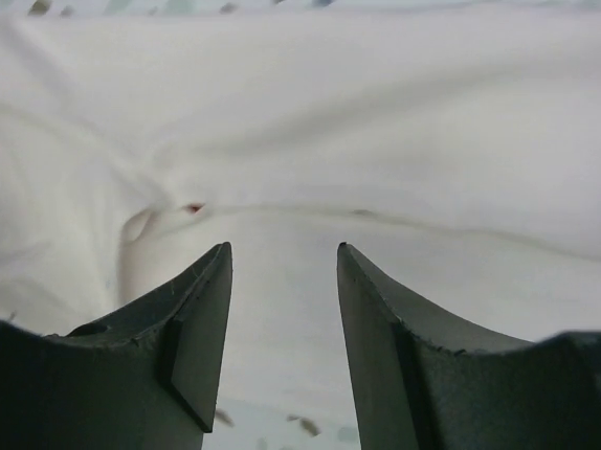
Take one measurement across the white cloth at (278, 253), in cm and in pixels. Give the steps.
Actual span ≈ 23.9 cm
Edge pixels: (278, 15), (278, 407)
Span in pixels = 407 - 15 = 392 px
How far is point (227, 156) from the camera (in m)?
0.250
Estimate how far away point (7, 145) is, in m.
0.299
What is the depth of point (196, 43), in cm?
24.5
